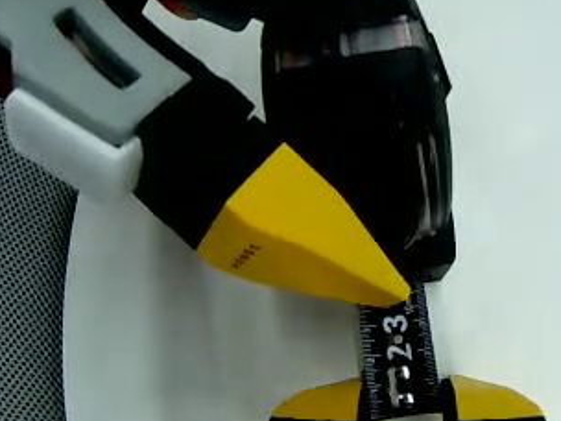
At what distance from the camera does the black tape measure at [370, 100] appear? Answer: 0.081 m.
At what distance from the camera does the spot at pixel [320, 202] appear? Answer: 0.081 m.
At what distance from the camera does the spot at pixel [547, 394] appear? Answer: 0.100 m.
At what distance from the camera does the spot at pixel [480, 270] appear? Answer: 0.127 m.
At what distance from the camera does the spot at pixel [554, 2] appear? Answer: 0.162 m.
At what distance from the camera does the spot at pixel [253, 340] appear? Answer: 0.148 m.
